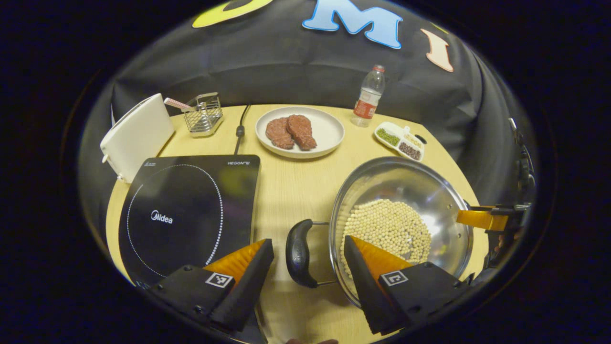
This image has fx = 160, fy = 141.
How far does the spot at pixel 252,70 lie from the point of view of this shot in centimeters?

35.0 cm

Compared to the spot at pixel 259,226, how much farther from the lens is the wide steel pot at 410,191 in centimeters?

3.4 cm

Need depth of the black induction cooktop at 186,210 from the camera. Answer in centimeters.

15.4 cm

